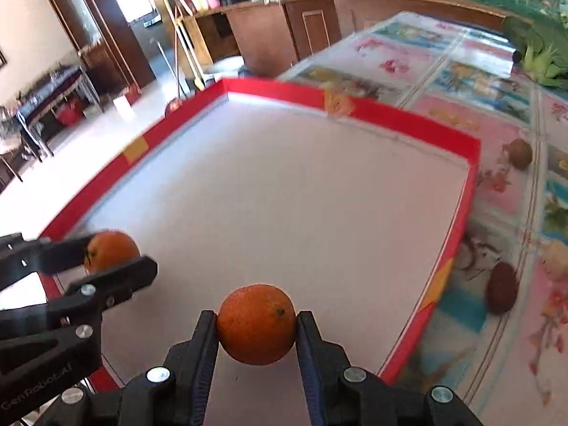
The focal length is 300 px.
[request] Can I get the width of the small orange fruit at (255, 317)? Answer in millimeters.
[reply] 31
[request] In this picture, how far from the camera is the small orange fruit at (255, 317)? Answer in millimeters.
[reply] 107
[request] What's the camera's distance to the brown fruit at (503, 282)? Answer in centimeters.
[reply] 11.0
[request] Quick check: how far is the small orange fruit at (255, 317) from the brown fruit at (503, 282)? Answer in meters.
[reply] 0.126
